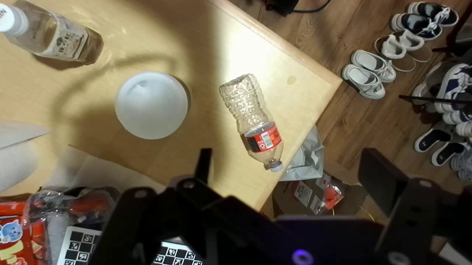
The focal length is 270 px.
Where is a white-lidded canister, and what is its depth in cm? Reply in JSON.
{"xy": [151, 105], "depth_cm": 32.6}
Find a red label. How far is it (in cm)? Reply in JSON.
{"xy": [263, 137], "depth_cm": 52.1}
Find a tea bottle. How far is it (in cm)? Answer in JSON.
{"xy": [69, 40], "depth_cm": 37.4}
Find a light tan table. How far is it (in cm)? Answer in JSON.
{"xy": [302, 82], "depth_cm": 56.5}
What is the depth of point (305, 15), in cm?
131.6
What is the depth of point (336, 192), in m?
1.164
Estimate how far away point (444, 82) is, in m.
1.209
